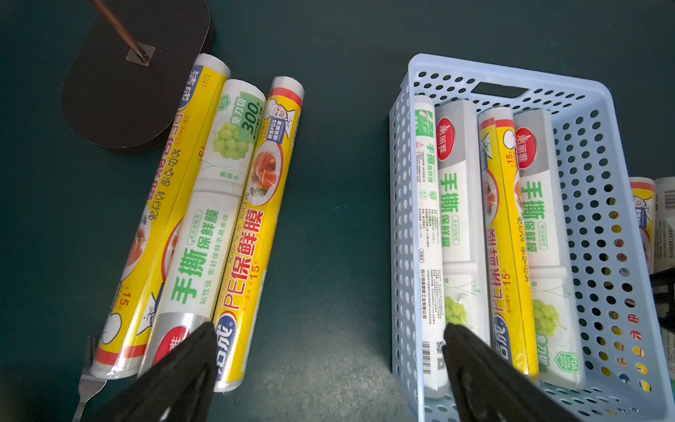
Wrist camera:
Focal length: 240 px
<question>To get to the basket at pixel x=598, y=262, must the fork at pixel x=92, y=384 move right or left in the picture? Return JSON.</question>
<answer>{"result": "right"}</answer>
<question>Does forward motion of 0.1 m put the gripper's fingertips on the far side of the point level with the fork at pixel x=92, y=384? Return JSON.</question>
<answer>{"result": true}</answer>
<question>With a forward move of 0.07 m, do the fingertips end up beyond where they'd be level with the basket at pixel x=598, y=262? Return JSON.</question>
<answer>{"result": false}</answer>
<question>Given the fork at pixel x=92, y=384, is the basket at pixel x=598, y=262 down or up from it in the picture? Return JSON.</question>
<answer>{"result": "up"}</answer>
